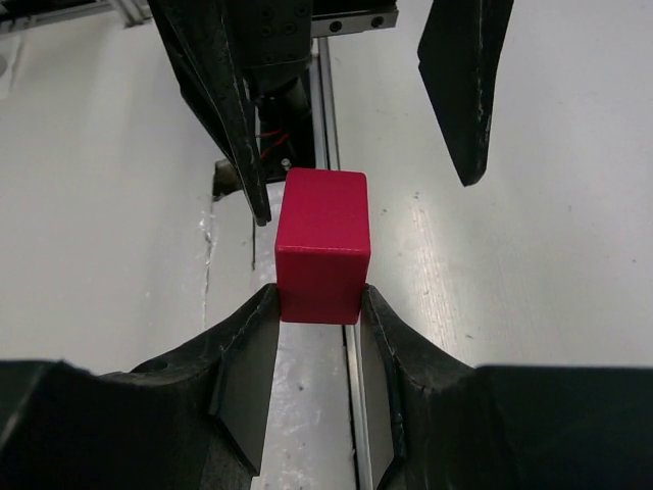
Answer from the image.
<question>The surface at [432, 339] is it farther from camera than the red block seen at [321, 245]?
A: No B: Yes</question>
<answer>B</answer>
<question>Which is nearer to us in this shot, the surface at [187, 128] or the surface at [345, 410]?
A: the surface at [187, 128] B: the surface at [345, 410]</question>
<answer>B</answer>
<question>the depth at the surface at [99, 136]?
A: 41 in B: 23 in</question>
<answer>B</answer>
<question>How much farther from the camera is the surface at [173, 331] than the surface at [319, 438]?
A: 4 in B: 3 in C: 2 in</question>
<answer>B</answer>
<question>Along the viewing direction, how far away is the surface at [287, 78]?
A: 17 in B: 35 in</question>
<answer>A</answer>
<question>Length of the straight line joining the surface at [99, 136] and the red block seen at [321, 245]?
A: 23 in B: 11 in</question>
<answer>A</answer>
